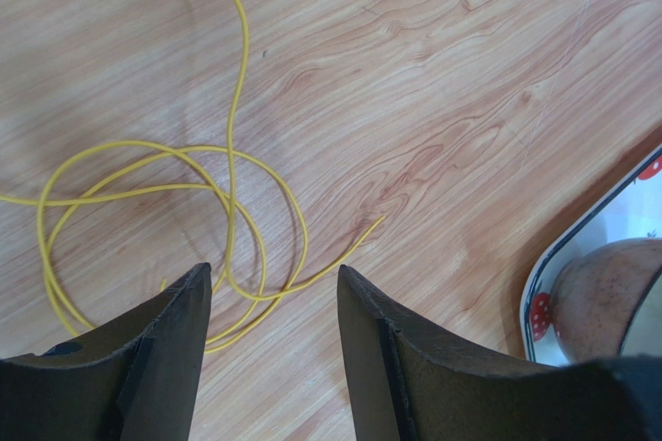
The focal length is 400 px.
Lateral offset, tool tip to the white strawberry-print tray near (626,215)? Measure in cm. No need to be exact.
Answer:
right 32
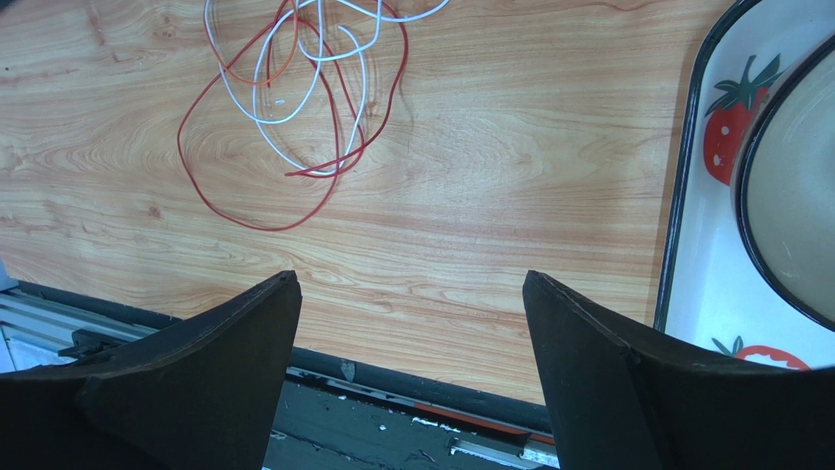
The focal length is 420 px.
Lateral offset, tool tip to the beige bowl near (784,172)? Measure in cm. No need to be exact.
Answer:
right 17
